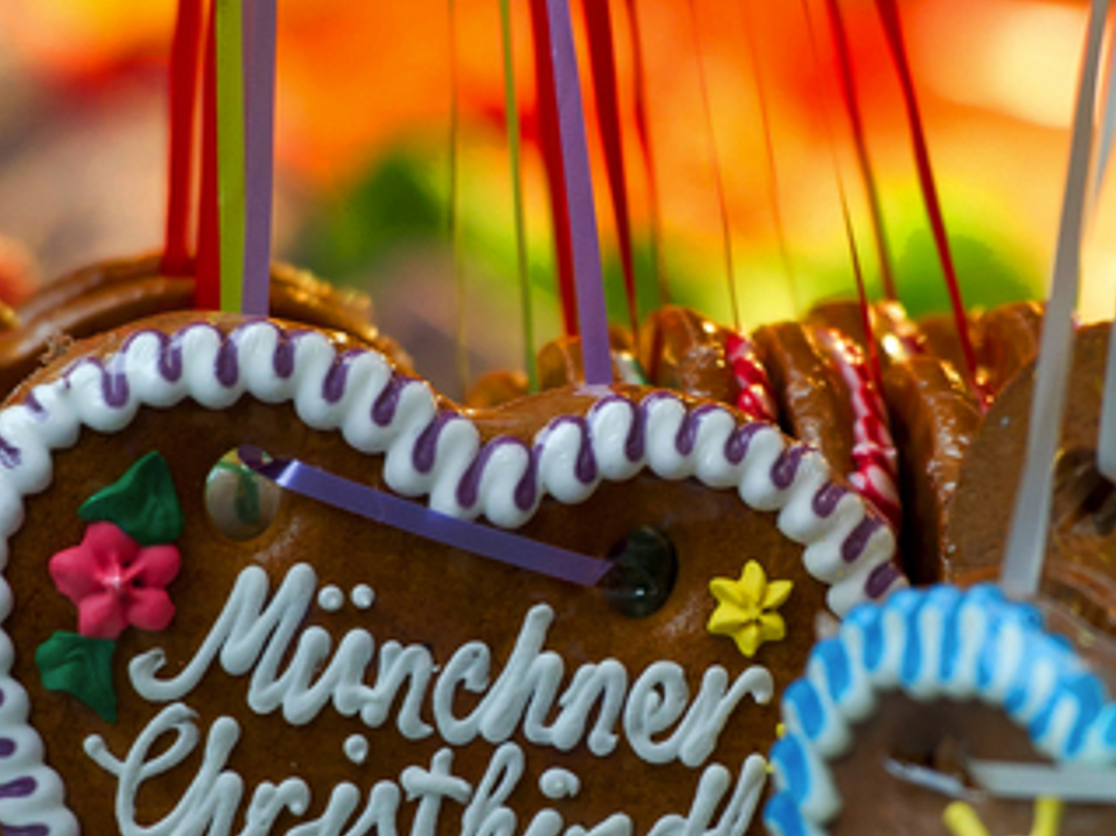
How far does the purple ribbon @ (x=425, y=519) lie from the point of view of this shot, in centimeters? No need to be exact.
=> 50
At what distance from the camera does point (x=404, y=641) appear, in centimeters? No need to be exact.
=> 51
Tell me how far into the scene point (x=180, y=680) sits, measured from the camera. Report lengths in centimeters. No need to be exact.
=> 51
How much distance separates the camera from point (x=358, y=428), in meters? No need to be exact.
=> 0.50
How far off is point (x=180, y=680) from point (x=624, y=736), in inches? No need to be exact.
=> 3
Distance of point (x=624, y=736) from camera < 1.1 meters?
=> yes
